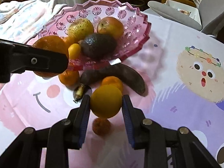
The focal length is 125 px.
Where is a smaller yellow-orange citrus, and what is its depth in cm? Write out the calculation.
Pixel: (106, 101)
Edges: (90, 100), (122, 102)
Size in the image = sqrt((122 - 90)^2 + (102 - 100)^2) = 32 px
Real size ≈ 3.0 cm
Distance = focal length * real size / size in the image = 125 * 3.0 / 32 = 11.7 cm
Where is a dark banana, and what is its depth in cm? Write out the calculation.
Pixel: (115, 75)
Edges: (83, 71), (144, 81)
Size in the image = sqrt((144 - 83)^2 + (81 - 71)^2) = 62 px
Real size ≈ 12.5 cm
Distance = focal length * real size / size in the image = 125 * 12.5 / 62 = 25.2 cm
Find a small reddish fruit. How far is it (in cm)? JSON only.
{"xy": [101, 126], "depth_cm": 18.4}
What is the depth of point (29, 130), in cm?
6.4
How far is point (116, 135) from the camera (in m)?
0.194
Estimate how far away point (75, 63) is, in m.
0.264
